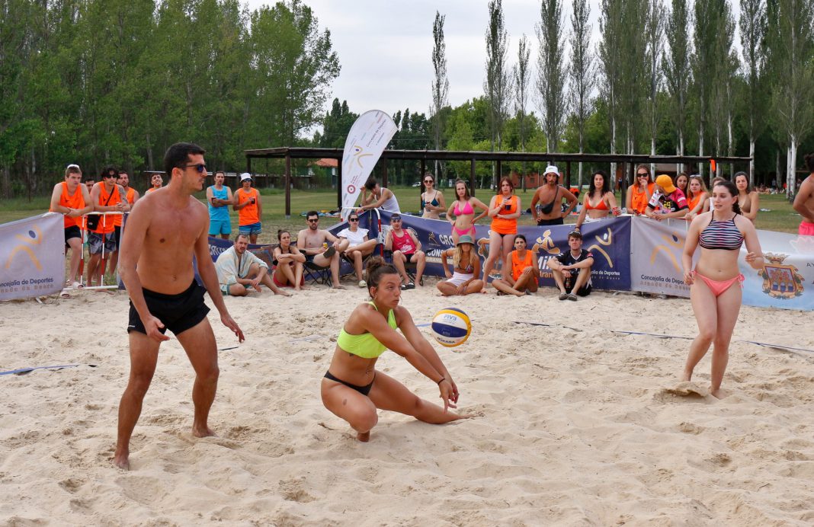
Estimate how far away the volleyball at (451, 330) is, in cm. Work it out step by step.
Endpoints: (430, 327), (472, 327)
True span ≈ 29.7 cm
Span in the image = 472 − 430 = 42 px
Focal length ≈ 710 px
Depth = focal length × true span ÷ span in the image = 710 × 29.7 ÷ 42 = 502.1 cm
